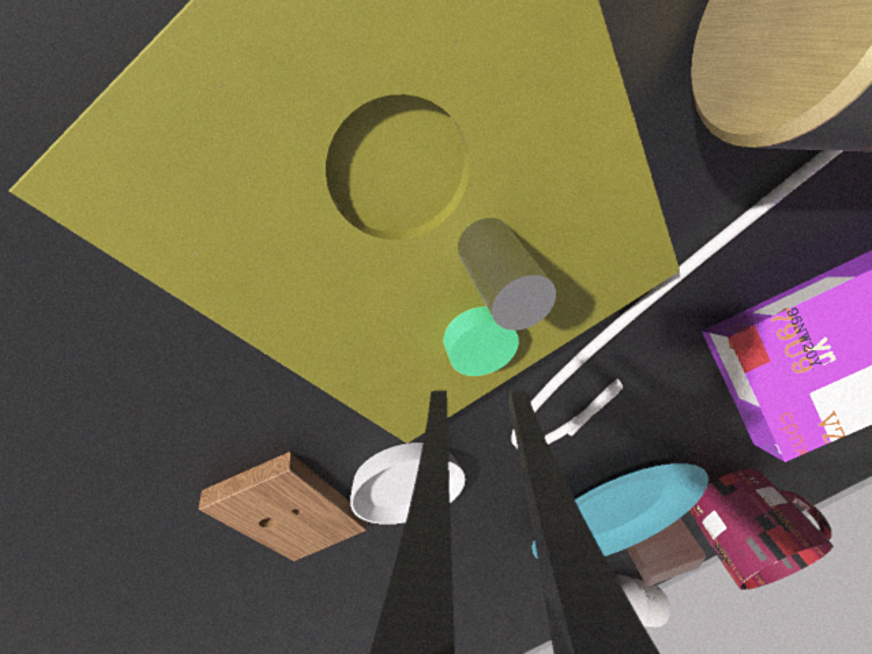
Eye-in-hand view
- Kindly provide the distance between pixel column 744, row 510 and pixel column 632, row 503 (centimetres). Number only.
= 11
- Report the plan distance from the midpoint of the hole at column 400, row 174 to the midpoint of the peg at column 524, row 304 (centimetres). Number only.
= 5
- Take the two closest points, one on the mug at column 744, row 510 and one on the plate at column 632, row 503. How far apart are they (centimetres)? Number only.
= 2
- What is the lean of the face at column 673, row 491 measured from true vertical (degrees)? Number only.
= 69
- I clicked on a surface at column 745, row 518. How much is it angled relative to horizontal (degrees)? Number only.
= 87
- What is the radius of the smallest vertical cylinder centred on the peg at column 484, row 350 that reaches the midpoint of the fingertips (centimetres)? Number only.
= 6
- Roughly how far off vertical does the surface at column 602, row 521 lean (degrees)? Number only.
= 90
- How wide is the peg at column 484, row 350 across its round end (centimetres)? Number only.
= 3
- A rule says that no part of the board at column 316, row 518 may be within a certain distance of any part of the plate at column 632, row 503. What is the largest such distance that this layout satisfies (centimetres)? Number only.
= 17
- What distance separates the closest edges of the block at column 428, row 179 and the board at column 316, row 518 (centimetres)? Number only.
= 7
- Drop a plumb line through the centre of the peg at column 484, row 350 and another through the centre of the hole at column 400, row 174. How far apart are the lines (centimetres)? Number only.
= 9
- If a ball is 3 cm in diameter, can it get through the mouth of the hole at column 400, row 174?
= Yes.
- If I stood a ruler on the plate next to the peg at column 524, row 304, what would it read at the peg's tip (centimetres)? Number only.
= 4
